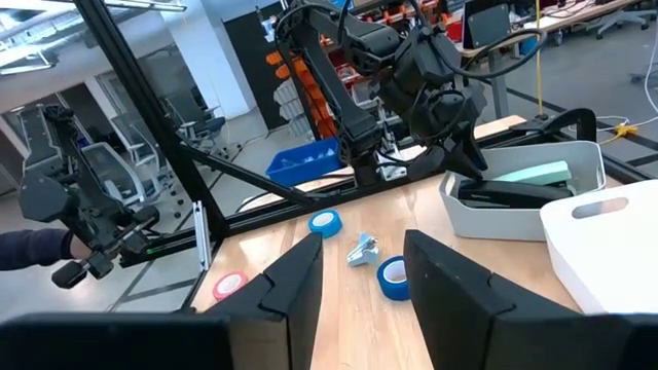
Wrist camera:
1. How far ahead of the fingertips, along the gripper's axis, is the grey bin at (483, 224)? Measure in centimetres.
32.2
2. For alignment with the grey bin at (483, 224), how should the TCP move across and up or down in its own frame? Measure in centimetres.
right: 20.3, then down: 15.6
